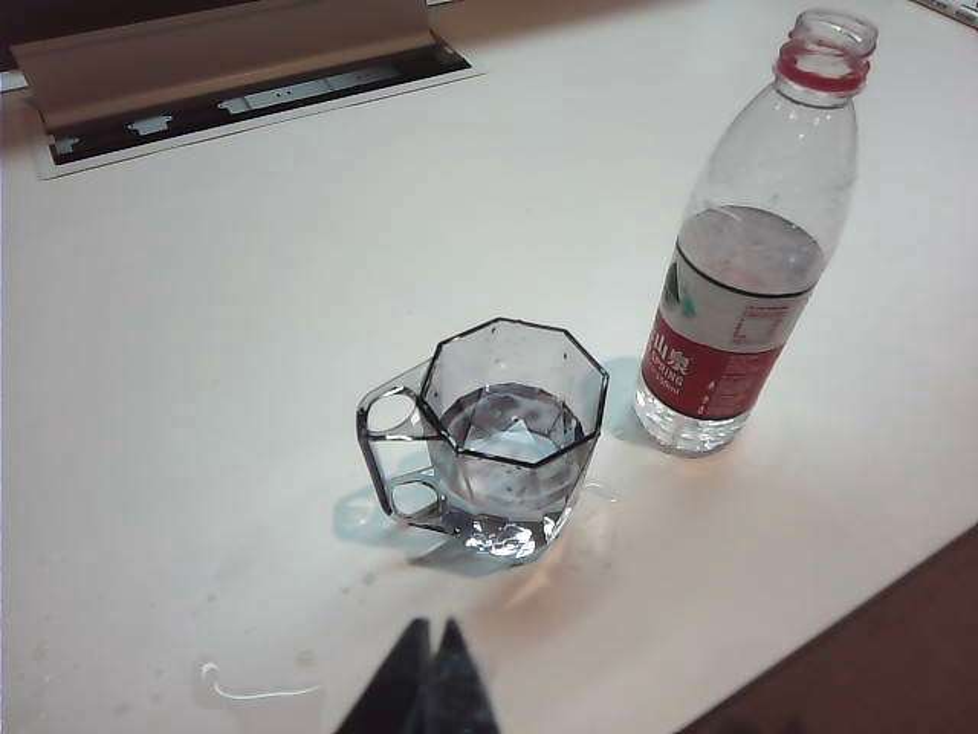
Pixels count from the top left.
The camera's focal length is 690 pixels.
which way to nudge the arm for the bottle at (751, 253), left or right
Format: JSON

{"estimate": "right"}

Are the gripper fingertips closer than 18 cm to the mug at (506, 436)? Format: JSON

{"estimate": false}

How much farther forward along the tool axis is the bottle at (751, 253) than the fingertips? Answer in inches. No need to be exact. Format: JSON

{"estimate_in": 9}

